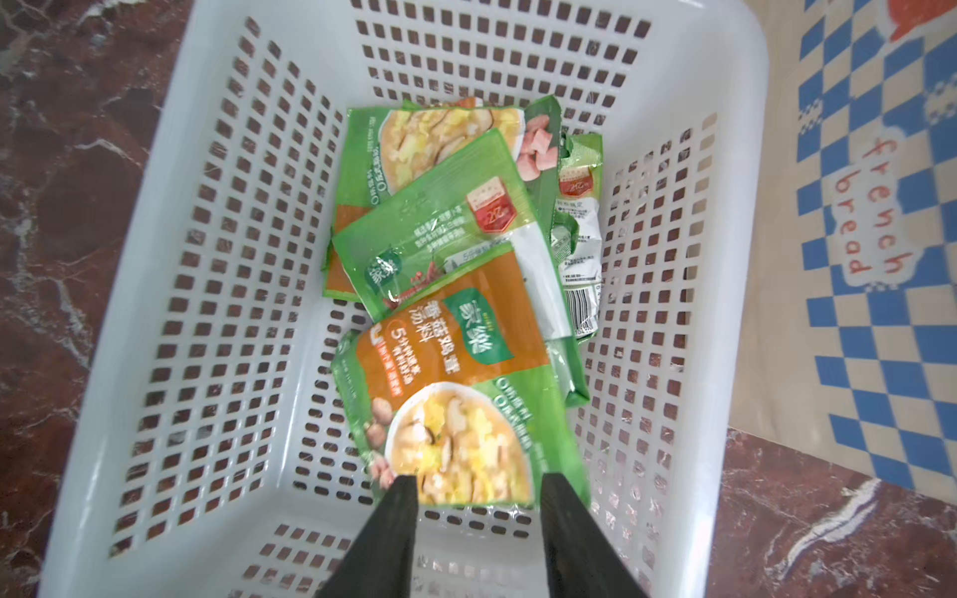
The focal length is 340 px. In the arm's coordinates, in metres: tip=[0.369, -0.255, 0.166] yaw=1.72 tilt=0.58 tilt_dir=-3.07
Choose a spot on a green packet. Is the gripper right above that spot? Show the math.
Green packet: pixel (446, 382)
Going straight down, the gripper lands at: (469, 411)
Offset right in the image: about -0.014 m
Offset up in the image: about 0.014 m
Image right, in the arm's axes = (cos(yaw), sin(yaw)) = (cos(1.72), sin(1.72)) = (-0.149, 0.989)
Image up, in the arm's axes = (-sin(yaw), cos(yaw)) = (-0.989, -0.149)
Move = offset right * image right + offset up * image up = -0.014 * (-0.149, 0.989) + 0.014 * (-0.989, -0.149) = (-0.012, -0.016) m
Target = tip + move = (0.369, -0.255) + (-0.012, -0.016) = (0.357, -0.271) m
Length of the move = sqrt((-0.012)^2 + (-0.016)^2) = 0.02000 m
Lined up (within 0.02 m)? 0.02000 >= 0.02, so no
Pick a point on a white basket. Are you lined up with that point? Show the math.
White basket: pixel (214, 497)
Going straight down, the gripper lands at: (469, 411)
Offset right in the image: about -0.147 m
Offset up in the image: about -0.046 m
Image right, in the arm's axes = (cos(yaw), sin(yaw)) = (cos(1.72), sin(1.72)) = (-0.149, 0.989)
Image up, in the arm's axes = (-sin(yaw), cos(yaw)) = (-0.989, -0.149)
Move = offset right * image right + offset up * image up = -0.147 * (-0.149, 0.989) + (-0.046) * (-0.989, -0.149) = (0.067, -0.139) m
Target = tip + move = (0.369, -0.255) + (0.067, -0.139) = (0.436, -0.394) m
Length of the move = sqrt(0.067^2 + (-0.139)^2) = 0.154 m
Lined up (within 0.02 m)? 0.154 >= 0.02, so no
